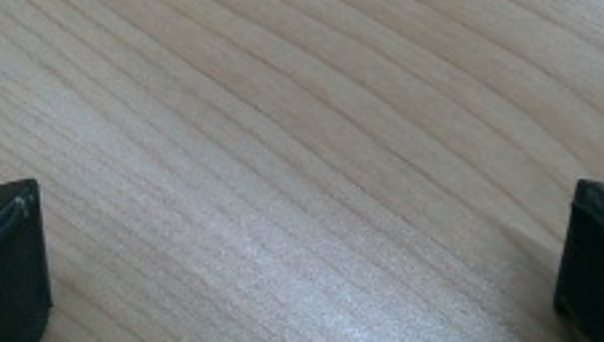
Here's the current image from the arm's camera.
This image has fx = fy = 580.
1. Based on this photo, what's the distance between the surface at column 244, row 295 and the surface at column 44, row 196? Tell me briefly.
Somewhere around 4.2cm.
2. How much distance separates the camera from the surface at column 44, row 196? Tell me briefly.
Approximately 10.6cm.
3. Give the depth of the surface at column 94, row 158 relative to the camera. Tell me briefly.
Maybe 11.0cm.
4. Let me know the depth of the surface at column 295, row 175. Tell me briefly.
11.2cm.
